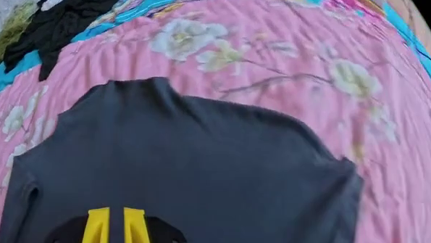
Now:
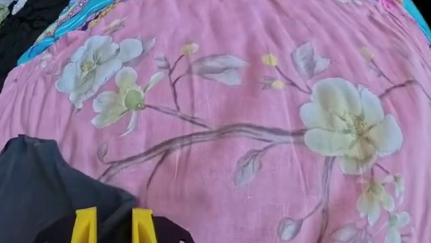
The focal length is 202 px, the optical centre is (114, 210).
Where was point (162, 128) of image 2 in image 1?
[261, 77]
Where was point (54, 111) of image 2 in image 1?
[150, 65]
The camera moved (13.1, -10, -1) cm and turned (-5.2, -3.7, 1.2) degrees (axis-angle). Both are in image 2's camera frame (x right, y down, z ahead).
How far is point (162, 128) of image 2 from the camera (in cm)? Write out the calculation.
In image 1: (261, 77)
Lens distortion: too large to triangulate
Depth by eye ≈ 14.2 cm
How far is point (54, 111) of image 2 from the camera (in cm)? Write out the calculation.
In image 1: (150, 65)
Lens distortion: too large to triangulate
Depth by eye ≈ 22.1 cm
